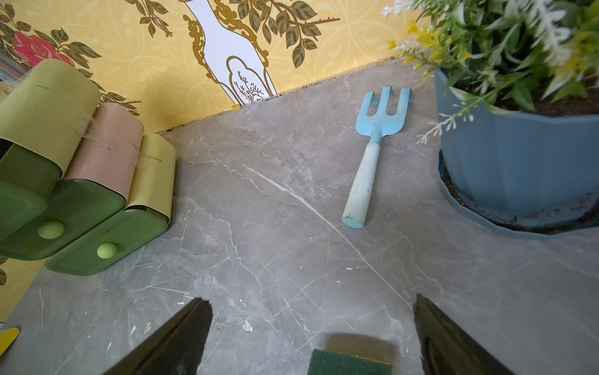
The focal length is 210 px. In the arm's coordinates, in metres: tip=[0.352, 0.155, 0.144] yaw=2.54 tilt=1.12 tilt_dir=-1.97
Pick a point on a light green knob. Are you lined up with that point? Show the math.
Light green knob: at (107, 250)
Spot straight below the gripper: (363, 331)
Offset right in the image: about -0.397 m
Offset up in the image: about 0.107 m
Image right, in the arm's axes = (cos(yaw), sin(yaw)) = (cos(2.54), sin(2.54)) = (-0.824, 0.566)
Image up, in the arm's axes = (-sin(yaw), cos(yaw)) = (-0.566, -0.824)
Move = offset right * image right + offset up * image up = -0.397 * (-0.824, 0.566) + 0.107 * (-0.566, -0.824) = (0.267, -0.313) m
Target = tip + move = (0.352, 0.155) + (0.267, -0.313) = (0.619, -0.158) m
Length of the move = sqrt(0.267^2 + (-0.313)^2) = 0.411 m
Lined up (within 0.02 m)? 0.411 >= 0.02, so no
